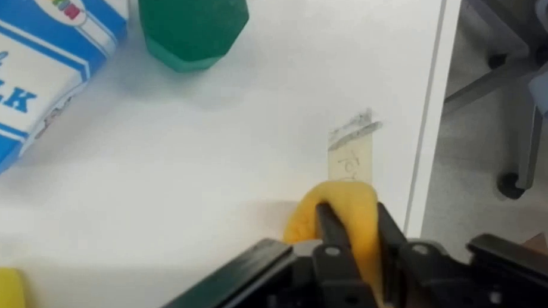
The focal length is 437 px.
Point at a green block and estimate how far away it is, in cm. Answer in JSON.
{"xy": [192, 17], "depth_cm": 16.3}
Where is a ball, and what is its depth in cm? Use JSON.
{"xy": [352, 195], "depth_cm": 16.3}
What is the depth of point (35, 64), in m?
0.147
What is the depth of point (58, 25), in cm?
14.7
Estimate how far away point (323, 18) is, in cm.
22.1
